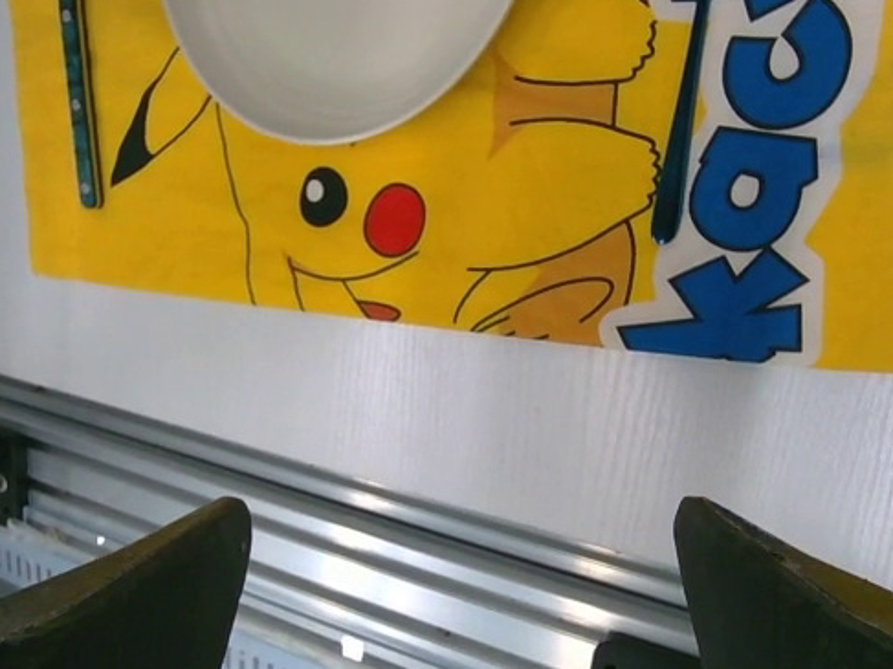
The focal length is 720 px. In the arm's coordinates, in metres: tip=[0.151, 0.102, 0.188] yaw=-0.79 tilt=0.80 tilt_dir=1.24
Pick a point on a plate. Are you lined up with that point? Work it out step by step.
Plate: at (325, 52)
Spot straight below the gripper: (634, 389)
Offset right in the image ≈ -0.150 m
Offset up in the image ≈ 0.149 m
Image right, in the arm's axes = (cos(yaw), sin(yaw)) = (cos(-0.79), sin(-0.79)) = (0.704, -0.710)
Image up, in the arm's axes = (-sin(yaw), cos(yaw)) = (0.710, 0.704)
Move = offset right × image right + offset up × image up = -0.150 × (0.704, -0.710) + 0.149 × (0.710, 0.704) = (0.000, 0.211) m
New position = tip + move = (0.151, 0.102) + (0.000, 0.211) = (0.151, 0.313) m
Distance to move = √(0.000² + 0.211²) = 0.211 m
Lined up (within 0.02 m)? 0.211 ≥ 0.02, so no
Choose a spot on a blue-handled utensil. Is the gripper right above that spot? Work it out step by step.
Blue-handled utensil: at (72, 24)
Spot straight below the gripper: (634, 389)
Offset right in the image ≈ -0.313 m
Offset up in the image ≈ 0.180 m
Image right, in the arm's axes = (cos(yaw), sin(yaw)) = (cos(-0.79), sin(-0.79)) = (0.704, -0.710)
Image up, in the arm's axes = (-sin(yaw), cos(yaw)) = (0.710, 0.704)
Move = offset right × image right + offset up × image up = -0.313 × (0.704, -0.710) + 0.180 × (0.710, 0.704) = (-0.093, 0.349) m
New position = tip + move = (0.151, 0.102) + (-0.093, 0.349) = (0.058, 0.451) m
Distance to move = √((-0.093)² + 0.349²) = 0.361 m
Lined up (within 0.02 m)? 0.361 ≥ 0.02, so no
